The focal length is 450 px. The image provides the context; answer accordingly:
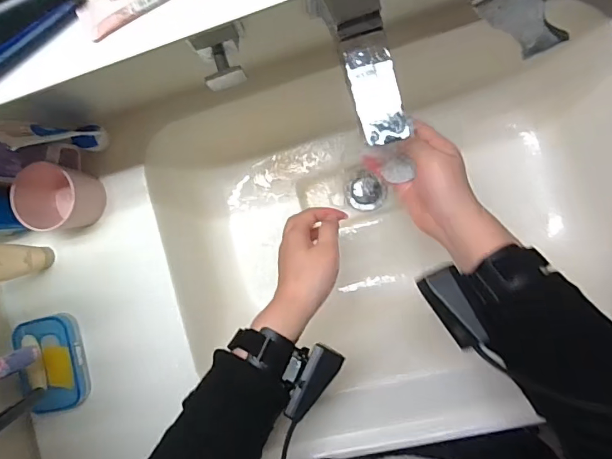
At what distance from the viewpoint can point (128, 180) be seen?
0.527 m

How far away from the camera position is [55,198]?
52.7cm

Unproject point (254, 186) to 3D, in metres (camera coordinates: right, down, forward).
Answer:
(-0.081, -0.066, 0.673)

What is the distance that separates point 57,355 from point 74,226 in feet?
0.523

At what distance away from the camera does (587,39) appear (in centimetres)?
55.5

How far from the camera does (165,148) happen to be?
0.570 metres

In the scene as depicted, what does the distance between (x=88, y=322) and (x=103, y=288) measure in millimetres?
48

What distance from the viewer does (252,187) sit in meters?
0.672

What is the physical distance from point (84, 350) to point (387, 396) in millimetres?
371

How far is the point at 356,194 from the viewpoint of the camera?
0.677 metres

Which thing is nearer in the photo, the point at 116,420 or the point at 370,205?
the point at 116,420

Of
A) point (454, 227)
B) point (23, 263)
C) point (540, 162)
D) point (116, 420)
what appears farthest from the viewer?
point (540, 162)

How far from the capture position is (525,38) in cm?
40.6

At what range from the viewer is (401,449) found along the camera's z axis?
1.687 feet

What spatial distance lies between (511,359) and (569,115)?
35.8 cm

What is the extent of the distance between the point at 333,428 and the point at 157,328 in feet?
0.786

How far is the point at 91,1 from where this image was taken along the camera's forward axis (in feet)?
0.871

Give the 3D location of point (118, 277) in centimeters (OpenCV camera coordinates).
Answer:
(-23.7, 6.0, 54.0)

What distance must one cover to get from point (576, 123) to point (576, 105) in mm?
23

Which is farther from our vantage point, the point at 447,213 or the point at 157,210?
the point at 157,210

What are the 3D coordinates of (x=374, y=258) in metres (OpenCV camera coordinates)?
(0.098, 0.042, 0.682)

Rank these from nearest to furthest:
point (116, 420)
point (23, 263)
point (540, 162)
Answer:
point (23, 263), point (116, 420), point (540, 162)

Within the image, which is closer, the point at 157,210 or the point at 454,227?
the point at 454,227
